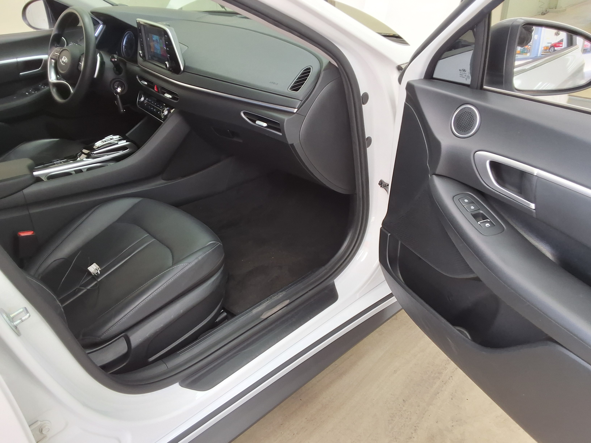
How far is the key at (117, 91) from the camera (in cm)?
190.5
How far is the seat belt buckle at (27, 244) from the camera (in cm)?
147.0
